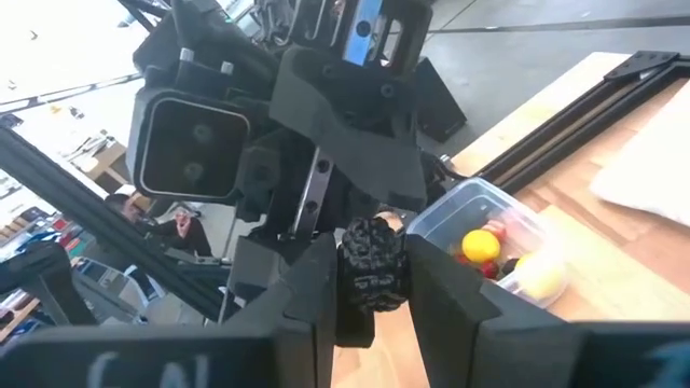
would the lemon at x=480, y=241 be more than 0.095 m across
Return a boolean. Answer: false
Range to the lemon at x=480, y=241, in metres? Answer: about 0.439 m
